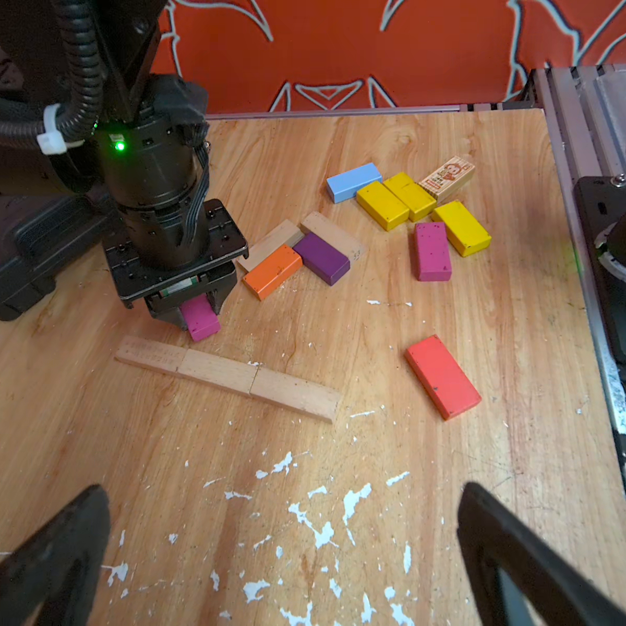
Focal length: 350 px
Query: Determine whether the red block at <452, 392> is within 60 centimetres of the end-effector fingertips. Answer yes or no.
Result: Yes.
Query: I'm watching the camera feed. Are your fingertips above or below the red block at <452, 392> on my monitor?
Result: Below.
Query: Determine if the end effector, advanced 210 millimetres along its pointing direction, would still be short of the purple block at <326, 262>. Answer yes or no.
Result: Yes.
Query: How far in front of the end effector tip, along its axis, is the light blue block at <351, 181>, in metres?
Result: 0.374 metres.
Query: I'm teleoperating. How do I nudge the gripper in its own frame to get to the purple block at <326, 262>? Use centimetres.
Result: Right: 4.6 centimetres, then down: 4.3 centimetres, then forward: 28.3 centimetres.
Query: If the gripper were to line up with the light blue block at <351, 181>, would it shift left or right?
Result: Right.
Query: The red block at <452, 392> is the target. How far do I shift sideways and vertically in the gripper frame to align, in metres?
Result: Right: 0.135 metres, then down: 0.099 metres.
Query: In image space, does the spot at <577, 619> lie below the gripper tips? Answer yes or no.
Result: Yes.
